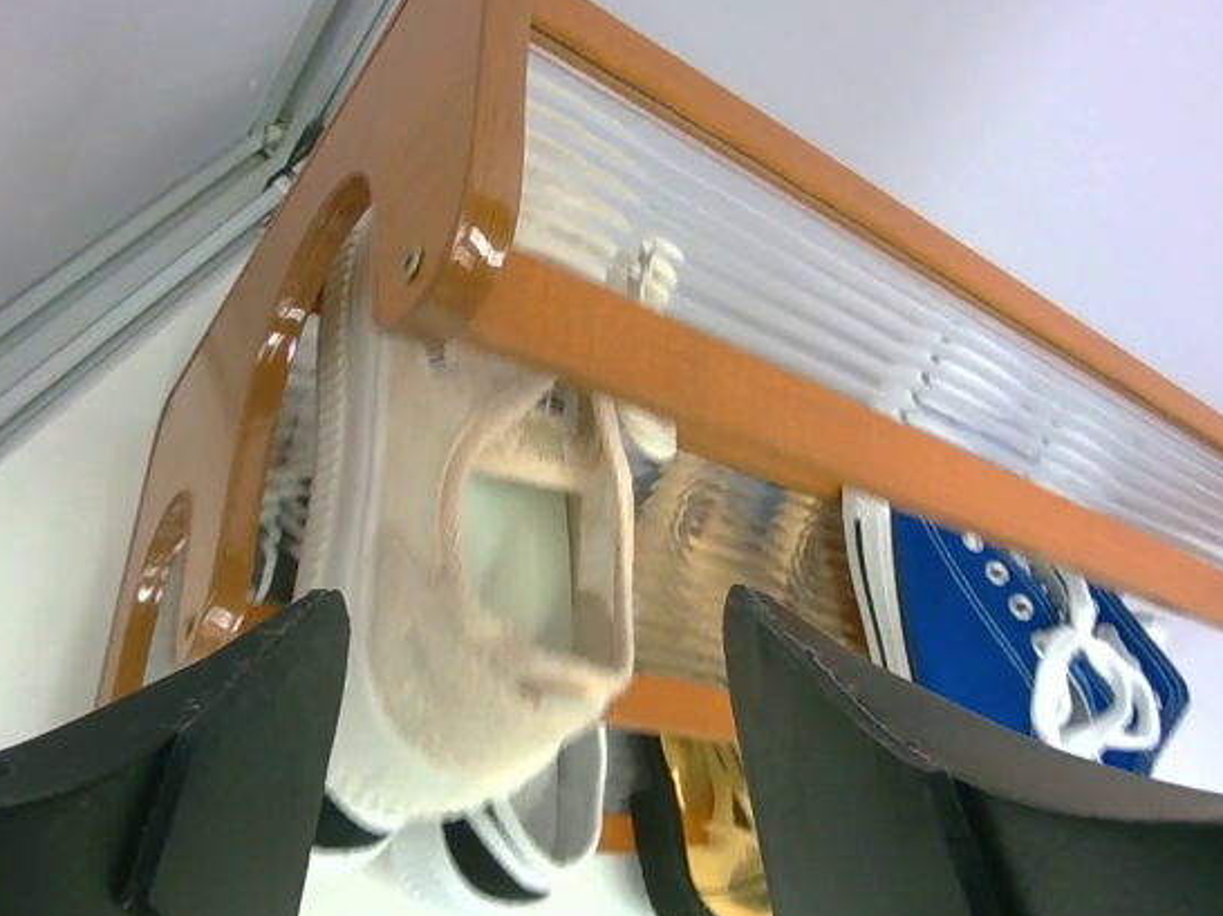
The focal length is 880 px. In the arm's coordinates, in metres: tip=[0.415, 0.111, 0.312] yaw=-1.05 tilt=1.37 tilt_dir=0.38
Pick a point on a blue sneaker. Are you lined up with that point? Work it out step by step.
Blue sneaker: pixel (1035, 648)
Spot straight below the gripper: (149, 795)
Error right in the picture ≈ 0.292 m
Error up in the picture ≈ 0.054 m
Picture right, in the arm's axes = (cos(yaw), sin(yaw)) = (cos(-1.05), sin(-1.05)) = (0.498, -0.867)
Picture up, in the arm's axes = (-sin(yaw), cos(yaw)) = (0.867, 0.498)
Move = error right × picture right + error up × picture up = 0.292 × (0.498, -0.867) + 0.054 × (0.867, 0.498) = (0.192, -0.226) m
Target = tip + move = (0.415, 0.111) + (0.192, -0.226) = (0.607, -0.115) m
Distance to move = √(0.192² + (-0.226)²) = 0.297 m
Lined up (within 0.02 m)? 0.297 ≥ 0.02, so no
